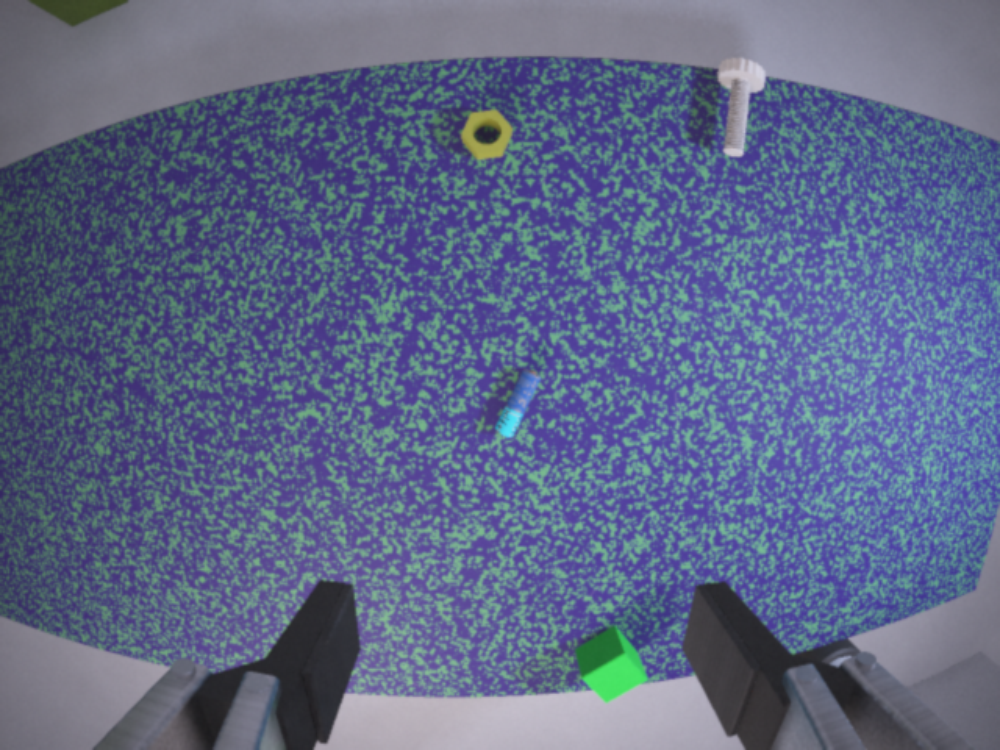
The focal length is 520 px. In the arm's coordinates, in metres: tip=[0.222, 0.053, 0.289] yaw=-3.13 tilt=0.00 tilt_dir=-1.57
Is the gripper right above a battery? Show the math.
Battery: pixel (517, 402)
Spot straight below the gripper: (502, 400)
Gap right in the picture ≈ 0.011 m
Gap up in the picture ≈ 0.002 m
Picture right, in the arm's axes = (cos(yaw), sin(yaw)) = (cos(-3.13), sin(-3.13)) = (-1.000, -0.012)
Picture up, in the arm's axes = (-sin(yaw), cos(yaw)) = (0.012, -1.000)
Move = gap right × picture right + gap up × picture up = 0.011 × (-1.000, -0.012) + 0.002 × (0.012, -1.000) = (-0.011, -0.002) m
New position = tip + move = (0.222, 0.053) + (-0.011, -0.002) = (0.211, 0.051) m
Distance to move = √((-0.011)² + (-0.002)²) = 0.011 m
Lined up (within 0.02 m)? 0.011 < 0.02, so yes
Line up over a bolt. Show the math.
Bolt: pixel (741, 86)
Spot straight below the gripper: (502, 400)
Gap right in the picture ≈ 0.179 m
Gap up in the picture ≈ 0.254 m
Picture right, in the arm's axes = (cos(yaw), sin(yaw)) = (cos(-3.13), sin(-3.13)) = (-1.000, -0.012)
Picture up, in the arm's axes = (-sin(yaw), cos(yaw)) = (0.012, -1.000)
Move = gap right × picture right + gap up × picture up = 0.179 × (-1.000, -0.012) + 0.254 × (0.012, -1.000) = (-0.176, -0.256) m
New position = tip + move = (0.222, 0.053) + (-0.176, -0.256) = (0.046, -0.203) m
Distance to move = √((-0.176)² + (-0.256)²) = 0.311 m
Already lined up (within 0.02 m)? 0.311 ≥ 0.02, so no
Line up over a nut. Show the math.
Nut: pixel (489, 121)
Spot straight below the gripper: (502, 400)
Gap right in the picture ≈ -0.015 m
Gap up in the picture ≈ 0.209 m
Picture right, in the arm's axes = (cos(yaw), sin(yaw)) = (cos(-3.13), sin(-3.13)) = (-1.000, -0.012)
Picture up, in the arm's axes = (-sin(yaw), cos(yaw)) = (0.012, -1.000)
Move = gap right × picture right + gap up × picture up = -0.015 × (-1.000, -0.012) + 0.209 × (0.012, -1.000) = (0.018, -0.209) m
New position = tip + move = (0.222, 0.053) + (0.018, -0.209) = (0.240, -0.156) m
Distance to move = √(0.018² + (-0.209)²) = 0.210 m
Already lined up (within 0.02 m)? 0.210 ≥ 0.02, so no
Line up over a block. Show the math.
Block: pixel (610, 664)
Spot straight below the gripper: (502, 400)
Gap right in the picture ≈ 0.095 m
Gap up in the picture ≈ -0.216 m
Picture right, in the arm's axes = (cos(yaw), sin(yaw)) = (cos(-3.13), sin(-3.13)) = (-1.000, -0.012)
Picture up, in the arm's axes = (-sin(yaw), cos(yaw)) = (0.012, -1.000)
Move = gap right × picture right + gap up × picture up = 0.095 × (-1.000, -0.012) + (-0.216) × (0.012, -1.000) = (-0.098, 0.215) m
New position = tip + move = (0.222, 0.053) + (-0.098, 0.215) = (0.124, 0.268) m
Distance to move = √((-0.098)² + 0.215²) = 0.236 m
Already lined up (within 0.02 m)? 0.236 ≥ 0.02, so no
